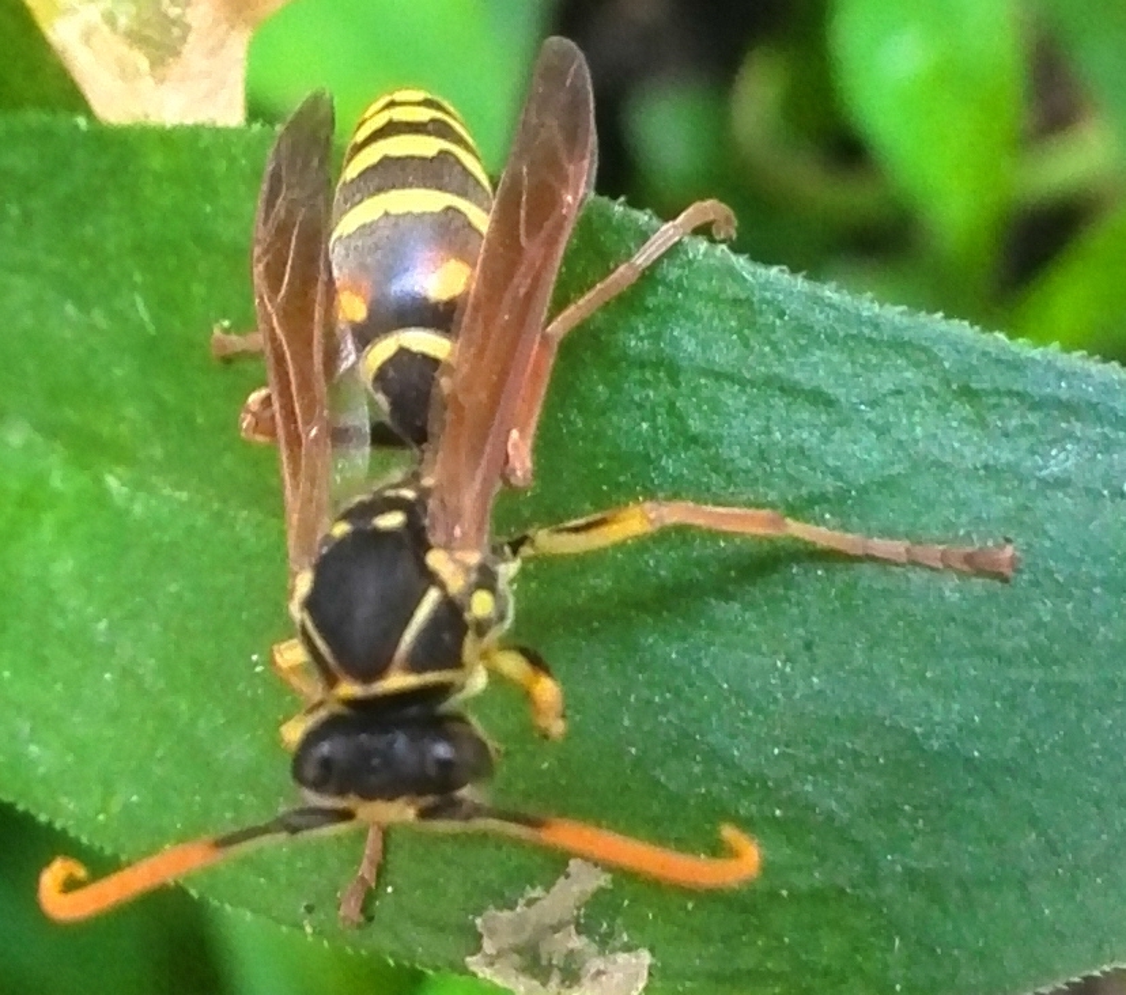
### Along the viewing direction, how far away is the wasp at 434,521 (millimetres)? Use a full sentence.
Looking through the camera, the wasp at 434,521 is about 60 millimetres away.

